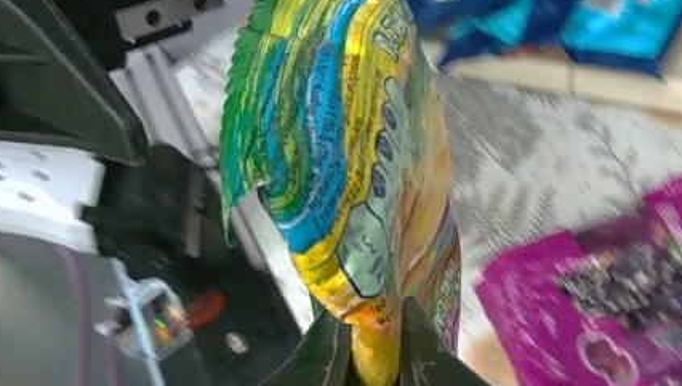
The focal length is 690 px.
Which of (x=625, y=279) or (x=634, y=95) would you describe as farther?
(x=634, y=95)

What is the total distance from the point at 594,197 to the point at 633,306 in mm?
126

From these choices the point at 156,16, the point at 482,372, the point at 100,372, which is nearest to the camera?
the point at 156,16

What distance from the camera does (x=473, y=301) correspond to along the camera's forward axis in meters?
0.501

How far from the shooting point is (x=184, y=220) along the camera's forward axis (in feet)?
1.653

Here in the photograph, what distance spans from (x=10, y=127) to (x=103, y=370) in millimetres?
451

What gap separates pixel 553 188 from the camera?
0.521 metres

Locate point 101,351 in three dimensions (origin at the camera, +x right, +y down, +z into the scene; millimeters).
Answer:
(-211, 140, 616)

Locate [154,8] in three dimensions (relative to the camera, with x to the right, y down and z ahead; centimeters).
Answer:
(-6.6, -6.5, 25.4)

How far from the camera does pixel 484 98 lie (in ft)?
1.926

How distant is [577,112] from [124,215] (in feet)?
1.152

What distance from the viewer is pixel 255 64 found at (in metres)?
0.101

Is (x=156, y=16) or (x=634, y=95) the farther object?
(x=634, y=95)

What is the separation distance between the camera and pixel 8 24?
7.06 inches

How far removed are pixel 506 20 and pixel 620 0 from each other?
0.082m

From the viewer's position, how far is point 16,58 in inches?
7.17

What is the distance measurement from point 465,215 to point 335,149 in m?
0.451

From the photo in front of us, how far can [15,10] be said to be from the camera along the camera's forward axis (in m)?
0.171

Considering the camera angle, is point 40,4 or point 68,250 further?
point 68,250

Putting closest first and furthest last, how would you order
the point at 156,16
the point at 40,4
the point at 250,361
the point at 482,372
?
the point at 40,4 → the point at 156,16 → the point at 482,372 → the point at 250,361

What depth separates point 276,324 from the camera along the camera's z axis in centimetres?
55.2

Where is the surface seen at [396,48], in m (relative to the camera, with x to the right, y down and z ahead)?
(0.010, -0.026, 0.125)
